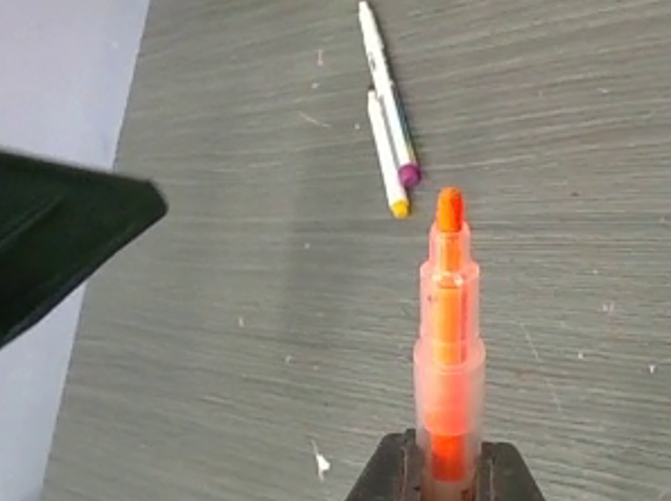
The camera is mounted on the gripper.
Looking through the camera, point (308, 116) is about 551 mm away.
Looking through the camera, point (391, 12) is about 515 mm away.
Looking through the camera, point (3, 427) is about 744 mm away.
Looking through the camera, point (423, 400) is about 126 mm away.
Looking through the camera, point (224, 308) is about 571 mm away.
Looking through the camera, point (495, 335) is about 398 mm away.
Seen from the camera, point (599, 332) lies at a depth of 355 mm.
The estimated distance from point (391, 12) to point (423, 400) is 419 mm.
